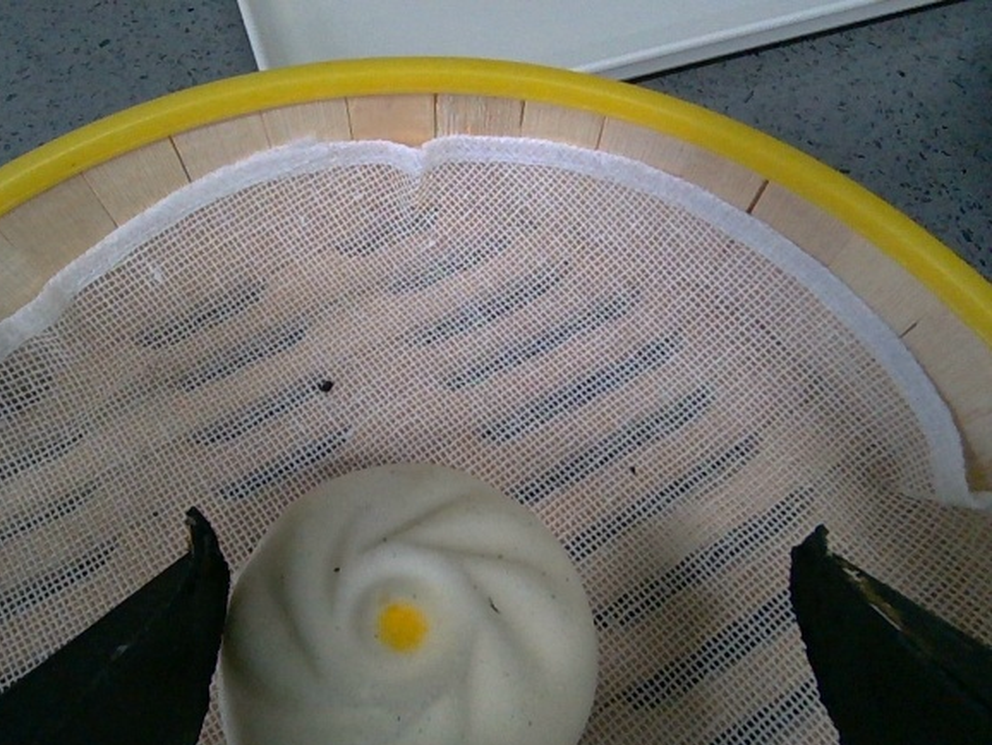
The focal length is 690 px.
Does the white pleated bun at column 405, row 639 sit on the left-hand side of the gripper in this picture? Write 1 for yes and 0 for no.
1
